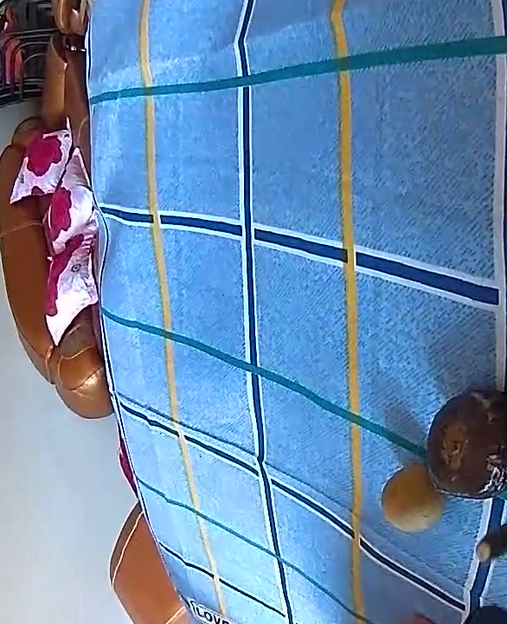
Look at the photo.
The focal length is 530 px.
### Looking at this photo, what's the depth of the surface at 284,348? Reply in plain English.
The camera is 277 mm from the surface at 284,348.

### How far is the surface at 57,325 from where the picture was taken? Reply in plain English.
Depth: 2347 mm.

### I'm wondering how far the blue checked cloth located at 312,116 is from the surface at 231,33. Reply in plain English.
My estimate is 83 mm.

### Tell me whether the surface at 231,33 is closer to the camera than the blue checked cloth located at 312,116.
no

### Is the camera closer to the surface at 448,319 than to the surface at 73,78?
yes

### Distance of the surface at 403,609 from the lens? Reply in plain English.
It's roughly 250 mm from the lens.

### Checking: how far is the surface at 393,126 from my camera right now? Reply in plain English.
The depth is 175 mm.

